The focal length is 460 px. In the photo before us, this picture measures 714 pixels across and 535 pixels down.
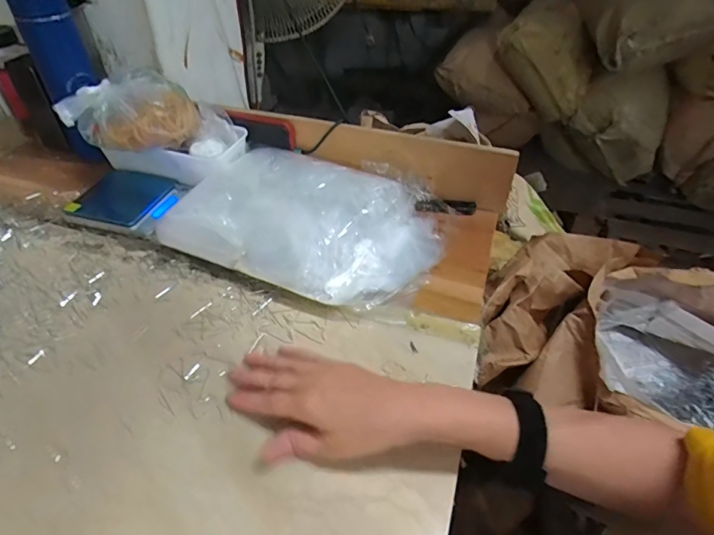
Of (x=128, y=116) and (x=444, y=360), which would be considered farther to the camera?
(x=128, y=116)

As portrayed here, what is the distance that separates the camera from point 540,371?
0.530 meters

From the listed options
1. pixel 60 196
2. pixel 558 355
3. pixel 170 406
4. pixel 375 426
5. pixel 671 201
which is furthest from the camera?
pixel 671 201

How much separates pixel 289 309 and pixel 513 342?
26.1cm

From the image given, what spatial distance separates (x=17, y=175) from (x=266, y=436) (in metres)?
0.544

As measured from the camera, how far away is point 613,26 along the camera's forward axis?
1230 mm

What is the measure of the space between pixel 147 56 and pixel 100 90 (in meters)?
0.091

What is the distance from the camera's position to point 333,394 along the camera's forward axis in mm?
356

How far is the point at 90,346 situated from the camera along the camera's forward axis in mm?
432

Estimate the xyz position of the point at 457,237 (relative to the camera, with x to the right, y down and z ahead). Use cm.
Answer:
(12.4, -3.7, 56.4)

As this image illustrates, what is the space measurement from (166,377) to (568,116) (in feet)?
4.916

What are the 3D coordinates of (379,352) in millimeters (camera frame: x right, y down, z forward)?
(22, 81, 439)

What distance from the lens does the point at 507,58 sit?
1523mm

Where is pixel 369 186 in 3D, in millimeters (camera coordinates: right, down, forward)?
(14, -95, 537)

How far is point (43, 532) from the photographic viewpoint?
1.042 feet

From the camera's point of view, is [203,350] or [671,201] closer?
[203,350]

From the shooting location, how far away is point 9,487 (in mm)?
339

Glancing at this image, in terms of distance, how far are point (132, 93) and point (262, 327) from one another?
1.074 feet

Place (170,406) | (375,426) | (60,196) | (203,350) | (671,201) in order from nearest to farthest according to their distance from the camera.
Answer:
(375,426) → (170,406) → (203,350) → (60,196) → (671,201)

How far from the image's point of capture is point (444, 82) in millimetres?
1767

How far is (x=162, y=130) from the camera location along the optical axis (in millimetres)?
556

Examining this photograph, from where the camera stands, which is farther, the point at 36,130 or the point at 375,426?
the point at 36,130

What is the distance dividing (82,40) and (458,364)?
60.4 cm
